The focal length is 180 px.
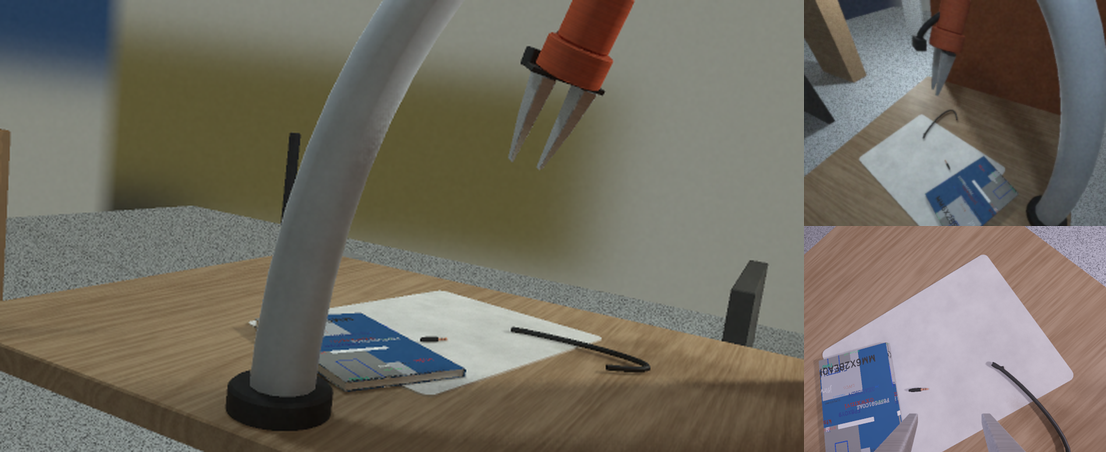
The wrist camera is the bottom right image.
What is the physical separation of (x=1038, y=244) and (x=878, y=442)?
1.509 ft

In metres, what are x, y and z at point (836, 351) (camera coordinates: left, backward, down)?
(0.240, -0.360, 0.025)

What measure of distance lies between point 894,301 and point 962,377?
8.03 inches

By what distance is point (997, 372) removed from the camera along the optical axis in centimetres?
31.6

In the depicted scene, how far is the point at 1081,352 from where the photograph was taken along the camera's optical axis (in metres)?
0.309

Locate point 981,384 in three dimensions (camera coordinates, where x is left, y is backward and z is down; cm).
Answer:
(-4.4, -31.4, 7.9)

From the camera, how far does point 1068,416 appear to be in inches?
11.50

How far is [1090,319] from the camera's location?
0.318 meters

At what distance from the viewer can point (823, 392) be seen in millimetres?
335

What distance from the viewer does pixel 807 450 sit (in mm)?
328

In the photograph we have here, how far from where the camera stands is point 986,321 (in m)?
0.336

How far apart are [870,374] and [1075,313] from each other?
377mm

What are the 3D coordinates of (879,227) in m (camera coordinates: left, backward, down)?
(0.170, -0.412, -0.252)

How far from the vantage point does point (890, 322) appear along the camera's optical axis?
0.359 metres

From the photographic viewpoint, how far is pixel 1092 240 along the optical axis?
115.0 cm

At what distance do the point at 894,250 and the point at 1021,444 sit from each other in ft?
1.445

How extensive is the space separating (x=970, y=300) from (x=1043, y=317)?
132 millimetres
